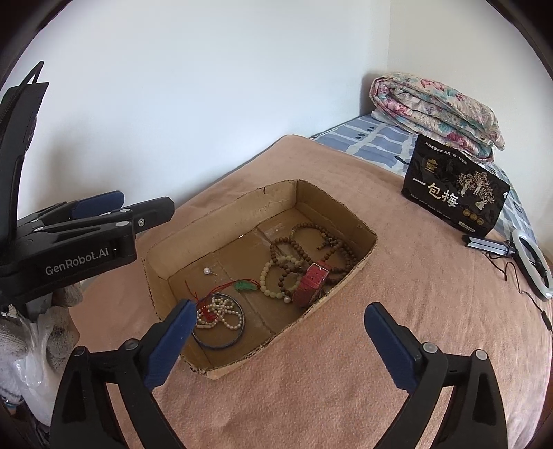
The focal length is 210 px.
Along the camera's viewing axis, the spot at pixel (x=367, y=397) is 17.0 cm out.
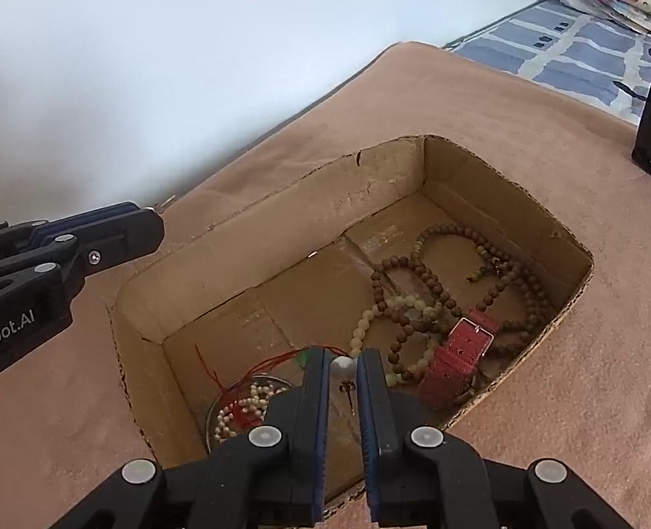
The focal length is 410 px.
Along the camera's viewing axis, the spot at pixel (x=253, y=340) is 26.0 cm out.
